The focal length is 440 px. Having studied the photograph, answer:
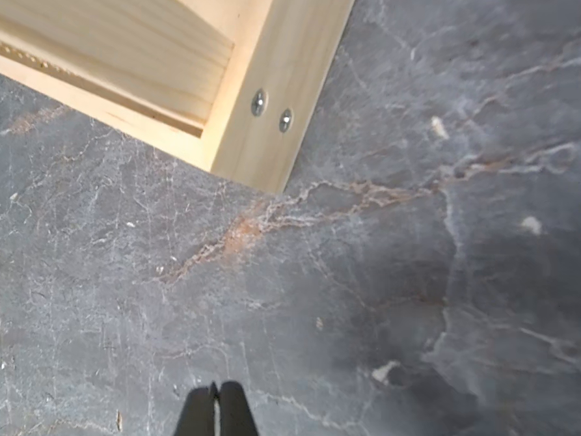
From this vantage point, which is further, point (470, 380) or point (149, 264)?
point (149, 264)

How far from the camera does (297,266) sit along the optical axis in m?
0.136

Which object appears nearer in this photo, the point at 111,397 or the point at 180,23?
the point at 180,23

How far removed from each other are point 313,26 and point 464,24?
39 millimetres

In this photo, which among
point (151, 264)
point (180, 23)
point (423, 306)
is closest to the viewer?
point (180, 23)

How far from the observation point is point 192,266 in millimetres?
154

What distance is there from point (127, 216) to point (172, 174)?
0.027 m

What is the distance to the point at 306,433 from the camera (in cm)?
12.9

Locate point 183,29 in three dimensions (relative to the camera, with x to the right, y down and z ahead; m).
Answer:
(-0.025, -0.041, 0.095)

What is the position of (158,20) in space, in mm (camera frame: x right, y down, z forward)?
(-29, -40, 89)

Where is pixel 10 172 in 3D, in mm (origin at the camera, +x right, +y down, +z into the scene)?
(-159, -24, 223)

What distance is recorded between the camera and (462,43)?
12.2cm

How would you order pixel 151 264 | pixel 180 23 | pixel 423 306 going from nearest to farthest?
pixel 180 23, pixel 423 306, pixel 151 264

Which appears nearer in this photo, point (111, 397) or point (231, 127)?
point (231, 127)

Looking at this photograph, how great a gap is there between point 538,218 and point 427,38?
52mm

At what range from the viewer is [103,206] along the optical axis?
0.594 feet

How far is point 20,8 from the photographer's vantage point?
0.066 meters

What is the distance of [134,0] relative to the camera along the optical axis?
3.25 inches

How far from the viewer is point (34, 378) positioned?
188 mm

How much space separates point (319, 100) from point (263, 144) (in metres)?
0.027

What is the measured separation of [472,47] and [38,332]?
0.200 m

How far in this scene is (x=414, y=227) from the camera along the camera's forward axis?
0.122 metres
